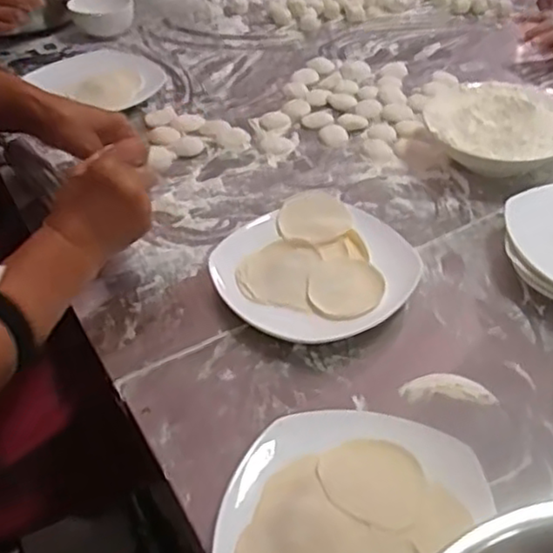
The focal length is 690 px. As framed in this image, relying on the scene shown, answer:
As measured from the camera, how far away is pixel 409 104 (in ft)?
2.92

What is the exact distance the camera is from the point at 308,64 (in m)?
0.98

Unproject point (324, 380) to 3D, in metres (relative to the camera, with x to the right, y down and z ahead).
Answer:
(0.040, 0.086, 0.571)

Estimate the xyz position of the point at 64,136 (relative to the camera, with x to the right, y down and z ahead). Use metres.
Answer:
(-0.231, -0.153, 0.766)

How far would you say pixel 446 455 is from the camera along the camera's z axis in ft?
1.62

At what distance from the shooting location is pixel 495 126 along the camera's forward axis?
2.451ft

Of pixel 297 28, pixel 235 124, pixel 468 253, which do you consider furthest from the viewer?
pixel 297 28

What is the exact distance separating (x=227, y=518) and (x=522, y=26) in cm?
86.4

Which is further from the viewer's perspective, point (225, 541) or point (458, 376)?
point (458, 376)

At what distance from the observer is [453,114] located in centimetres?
76.7

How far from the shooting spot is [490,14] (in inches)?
44.10

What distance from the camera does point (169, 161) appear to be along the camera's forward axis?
81.6 centimetres

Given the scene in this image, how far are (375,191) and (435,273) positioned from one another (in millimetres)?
142

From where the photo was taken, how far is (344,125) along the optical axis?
85.8 centimetres

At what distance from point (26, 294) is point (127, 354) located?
0.10 m

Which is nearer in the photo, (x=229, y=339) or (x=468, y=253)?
(x=229, y=339)

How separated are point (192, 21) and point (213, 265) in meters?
0.62

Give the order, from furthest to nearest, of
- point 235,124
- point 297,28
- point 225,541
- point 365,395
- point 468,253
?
point 297,28 → point 235,124 → point 468,253 → point 365,395 → point 225,541

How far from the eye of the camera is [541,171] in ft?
2.53

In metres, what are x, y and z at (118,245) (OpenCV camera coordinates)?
(-0.141, -0.028, 0.624)

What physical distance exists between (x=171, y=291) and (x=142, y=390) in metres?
0.11

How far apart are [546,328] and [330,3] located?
29.40 inches

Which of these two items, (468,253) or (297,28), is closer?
(468,253)
